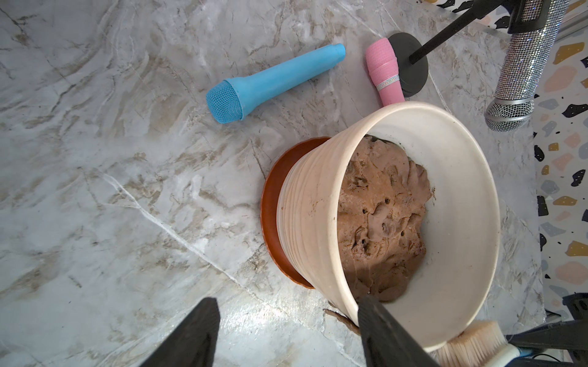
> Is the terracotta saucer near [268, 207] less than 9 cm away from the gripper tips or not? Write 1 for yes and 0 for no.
0
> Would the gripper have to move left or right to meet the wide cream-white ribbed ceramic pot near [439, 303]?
right
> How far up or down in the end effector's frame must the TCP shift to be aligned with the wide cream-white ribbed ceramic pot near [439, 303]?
down 11.2 cm
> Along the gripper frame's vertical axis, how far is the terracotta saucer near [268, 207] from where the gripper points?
down 6.3 cm
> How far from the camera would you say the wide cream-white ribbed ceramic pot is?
22.0 cm
